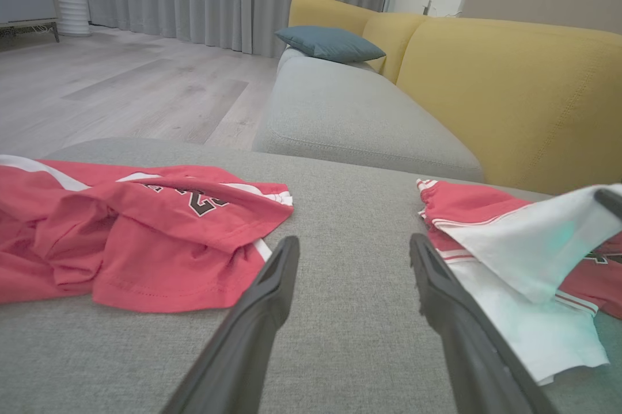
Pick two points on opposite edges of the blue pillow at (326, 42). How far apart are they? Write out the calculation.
True span ≈ 64.6 cm
Edges: (276, 31), (385, 55)
Span in pixels = √((385 - 276)² + (55 - 31)²) = 112 px
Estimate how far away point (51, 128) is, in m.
1.005
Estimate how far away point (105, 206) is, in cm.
18.3
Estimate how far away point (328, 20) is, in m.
2.366
